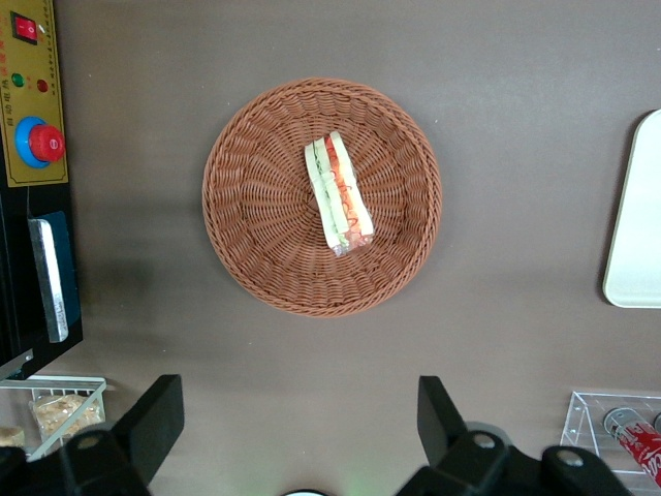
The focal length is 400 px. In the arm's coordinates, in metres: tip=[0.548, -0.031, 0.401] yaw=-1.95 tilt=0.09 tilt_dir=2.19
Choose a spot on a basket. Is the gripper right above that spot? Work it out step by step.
Basket: at (262, 221)
Going straight down, the gripper lands at: (332, 241)
Gap right in the picture ≈ -0.099 m
Gap up in the picture ≈ 0.003 m
Picture right, in the arm's axes = (cos(yaw), sin(yaw)) = (cos(-1.95), sin(-1.95)) = (-0.370, -0.929)
Picture up, in the arm's axes = (-sin(yaw), cos(yaw)) = (0.929, -0.370)
Move = gap right × picture right + gap up × picture up = -0.099 × (-0.370, -0.929) + 0.003 × (0.929, -0.370) = (0.039, 0.091) m
New position = tip + move = (0.548, -0.031) + (0.039, 0.091) = (0.587, 0.060) m
Distance to move = √(0.039² + 0.091²) = 0.099 m
Lined up (within 0.02 m)? 0.099 ≥ 0.02, so no
